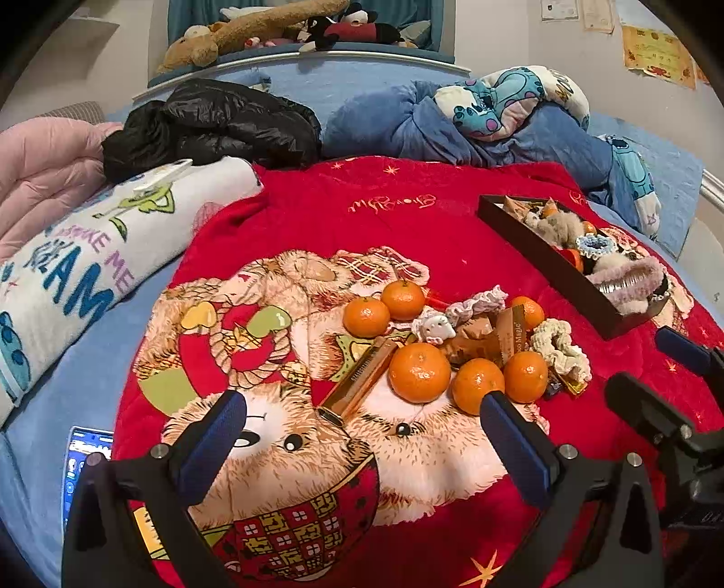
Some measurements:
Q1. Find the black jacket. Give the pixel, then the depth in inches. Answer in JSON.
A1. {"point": [213, 122], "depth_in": 19.4}

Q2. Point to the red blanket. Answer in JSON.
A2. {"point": [407, 213]}

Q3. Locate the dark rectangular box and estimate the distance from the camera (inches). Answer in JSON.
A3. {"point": [543, 258], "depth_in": 12.0}

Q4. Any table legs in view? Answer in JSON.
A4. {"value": false}

